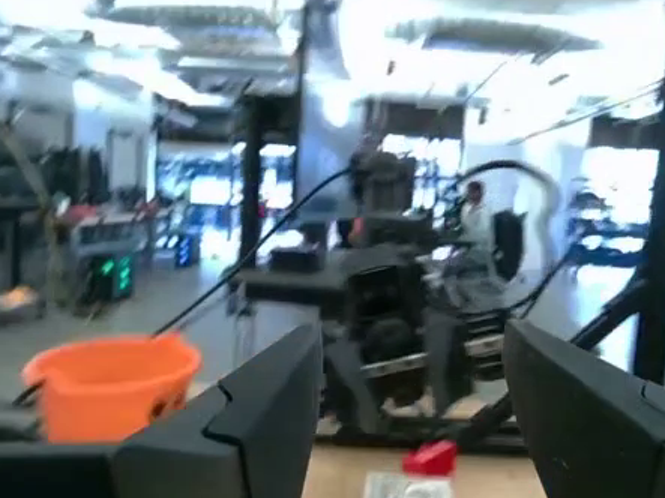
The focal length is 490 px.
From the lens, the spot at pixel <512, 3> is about 4.0 meters away.
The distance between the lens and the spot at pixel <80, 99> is 5.1 meters.
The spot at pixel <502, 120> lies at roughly 4.8 meters from the camera.
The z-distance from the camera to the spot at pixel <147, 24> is 4.6 meters.
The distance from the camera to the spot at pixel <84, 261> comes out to 4.2 meters.
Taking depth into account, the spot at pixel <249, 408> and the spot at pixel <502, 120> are 5.2 meters apart.
